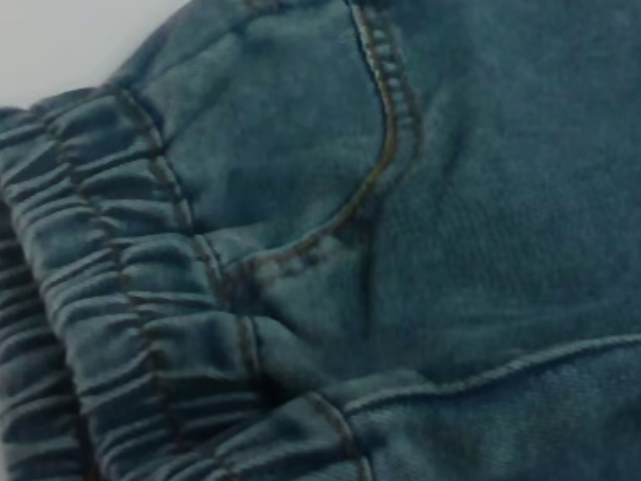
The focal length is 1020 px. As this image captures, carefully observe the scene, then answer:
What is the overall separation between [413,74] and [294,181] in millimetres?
56

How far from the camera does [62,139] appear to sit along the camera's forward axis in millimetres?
281

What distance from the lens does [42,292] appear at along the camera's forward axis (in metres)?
0.257

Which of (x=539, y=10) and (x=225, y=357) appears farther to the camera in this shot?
(x=539, y=10)

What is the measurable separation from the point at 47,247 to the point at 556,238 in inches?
5.44

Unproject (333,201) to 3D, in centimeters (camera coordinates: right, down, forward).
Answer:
(0.4, -1.1, 28.6)

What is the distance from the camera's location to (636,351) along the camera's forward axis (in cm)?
26.6

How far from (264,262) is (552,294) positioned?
0.078 meters

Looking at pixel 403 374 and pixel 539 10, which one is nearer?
pixel 403 374

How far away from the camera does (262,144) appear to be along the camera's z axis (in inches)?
11.51

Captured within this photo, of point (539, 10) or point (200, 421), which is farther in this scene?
point (539, 10)

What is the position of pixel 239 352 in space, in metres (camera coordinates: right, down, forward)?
(-0.020, 0.028, 0.252)

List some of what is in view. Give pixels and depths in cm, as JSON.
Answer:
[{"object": "gathered waist", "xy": [114, 376], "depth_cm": 24.4}]

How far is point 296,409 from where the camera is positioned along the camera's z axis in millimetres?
245

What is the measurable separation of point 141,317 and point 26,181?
52 millimetres

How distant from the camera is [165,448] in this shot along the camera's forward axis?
0.239m

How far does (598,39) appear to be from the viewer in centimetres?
32.9

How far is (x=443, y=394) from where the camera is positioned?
253 millimetres
